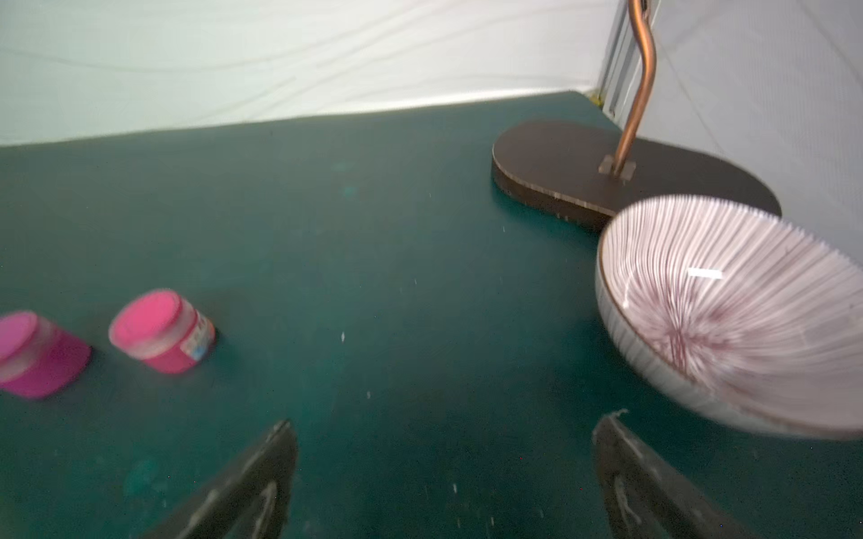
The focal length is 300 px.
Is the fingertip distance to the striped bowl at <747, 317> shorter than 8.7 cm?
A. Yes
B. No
B
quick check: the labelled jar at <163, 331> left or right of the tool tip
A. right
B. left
B
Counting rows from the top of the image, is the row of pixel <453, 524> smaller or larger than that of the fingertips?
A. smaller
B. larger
B
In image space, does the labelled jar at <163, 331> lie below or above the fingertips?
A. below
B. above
B
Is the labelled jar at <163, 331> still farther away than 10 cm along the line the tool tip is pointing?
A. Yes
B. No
B
